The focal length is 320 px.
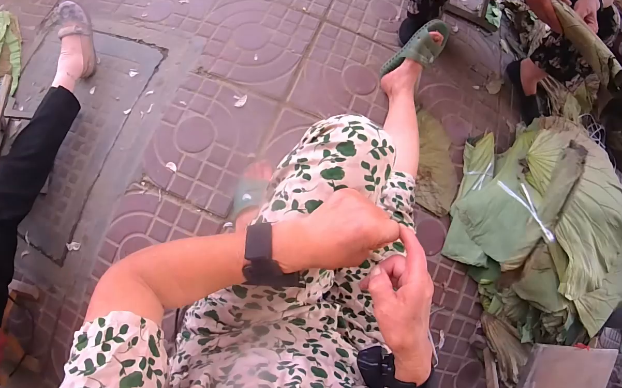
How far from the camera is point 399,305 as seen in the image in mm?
301

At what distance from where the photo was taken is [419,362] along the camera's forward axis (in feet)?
0.968

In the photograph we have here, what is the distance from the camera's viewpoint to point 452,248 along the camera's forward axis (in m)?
0.779

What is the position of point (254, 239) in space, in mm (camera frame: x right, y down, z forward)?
(-56, 46, 312)

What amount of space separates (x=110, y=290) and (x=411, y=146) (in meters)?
0.612

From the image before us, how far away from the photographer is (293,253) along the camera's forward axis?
0.311 m

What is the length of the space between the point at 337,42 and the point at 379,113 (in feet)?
0.802

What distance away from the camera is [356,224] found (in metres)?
0.321

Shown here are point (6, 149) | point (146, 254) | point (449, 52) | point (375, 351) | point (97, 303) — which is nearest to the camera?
point (97, 303)

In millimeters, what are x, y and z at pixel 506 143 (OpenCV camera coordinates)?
(676, -168, 937)

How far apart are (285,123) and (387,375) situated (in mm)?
589

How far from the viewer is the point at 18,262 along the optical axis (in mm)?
576

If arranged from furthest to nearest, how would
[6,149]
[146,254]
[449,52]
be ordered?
[449,52]
[6,149]
[146,254]

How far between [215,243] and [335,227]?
0.121m

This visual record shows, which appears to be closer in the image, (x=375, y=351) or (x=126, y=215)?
(x=375, y=351)

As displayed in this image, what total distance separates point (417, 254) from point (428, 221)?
503 millimetres

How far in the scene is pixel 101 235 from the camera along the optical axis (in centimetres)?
62.9

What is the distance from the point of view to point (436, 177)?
807 millimetres

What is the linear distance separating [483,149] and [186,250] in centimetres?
82.0

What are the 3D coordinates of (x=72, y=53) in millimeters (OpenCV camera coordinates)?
(-596, -370, 587)

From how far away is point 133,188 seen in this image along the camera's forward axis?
658mm

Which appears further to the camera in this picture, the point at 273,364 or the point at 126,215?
the point at 126,215

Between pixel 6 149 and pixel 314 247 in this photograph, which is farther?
pixel 6 149
